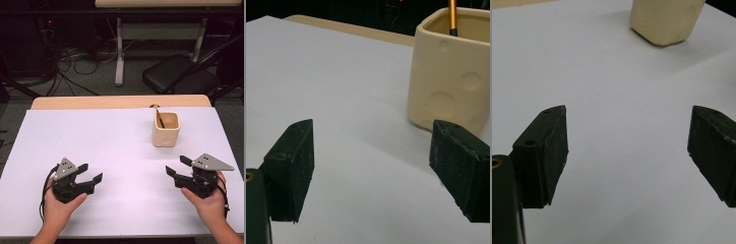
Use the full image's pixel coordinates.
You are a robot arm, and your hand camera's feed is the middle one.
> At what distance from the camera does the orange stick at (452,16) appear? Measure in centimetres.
around 22.5 cm
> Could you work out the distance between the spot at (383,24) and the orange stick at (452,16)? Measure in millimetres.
around 1806 mm
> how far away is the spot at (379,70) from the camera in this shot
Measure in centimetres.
around 35.7 cm
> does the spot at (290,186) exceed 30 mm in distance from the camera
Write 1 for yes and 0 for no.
1
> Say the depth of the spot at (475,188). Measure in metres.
around 0.074 m
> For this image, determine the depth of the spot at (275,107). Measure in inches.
around 11.4 in
